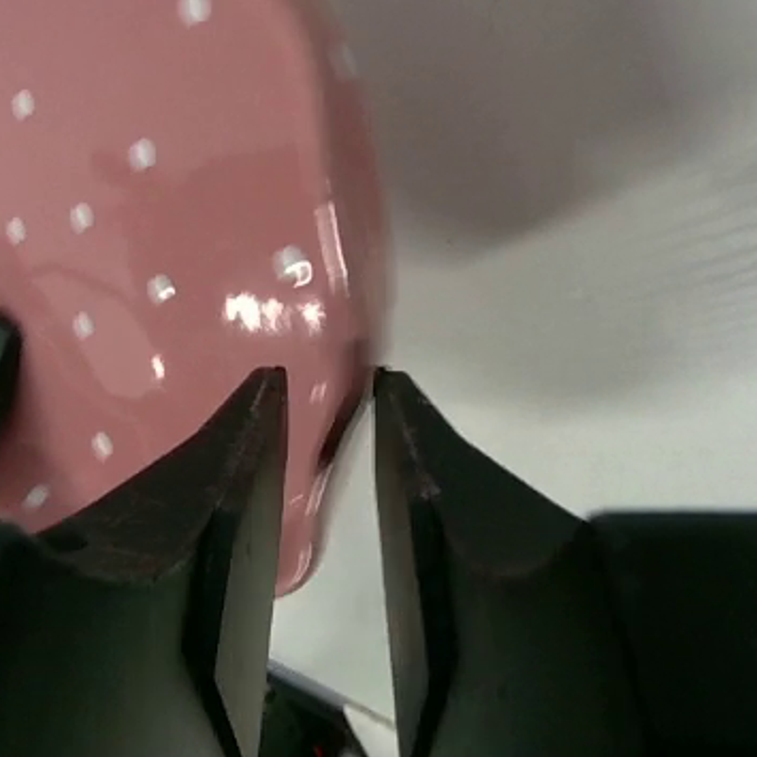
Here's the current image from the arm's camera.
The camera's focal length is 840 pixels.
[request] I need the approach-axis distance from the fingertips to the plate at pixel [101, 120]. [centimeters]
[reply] Looks like 6.7 cm.
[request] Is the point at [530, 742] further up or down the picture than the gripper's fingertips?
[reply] In the picture, the point at [530, 742] appears further down.
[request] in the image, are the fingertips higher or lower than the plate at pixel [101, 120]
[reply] The fingertips are lower in the image.
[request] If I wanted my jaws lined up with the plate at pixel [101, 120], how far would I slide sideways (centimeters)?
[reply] Best guess: 5.2 cm to the left.
